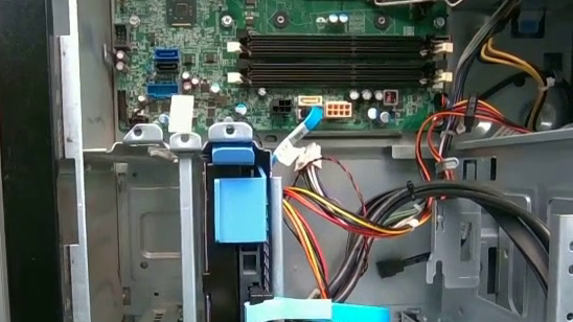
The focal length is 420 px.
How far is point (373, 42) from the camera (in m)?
0.30
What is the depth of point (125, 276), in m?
0.32
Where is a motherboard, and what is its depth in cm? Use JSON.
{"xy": [265, 31], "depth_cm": 29.8}
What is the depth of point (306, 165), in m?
0.30
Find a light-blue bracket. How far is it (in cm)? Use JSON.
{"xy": [278, 308], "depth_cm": 16.1}
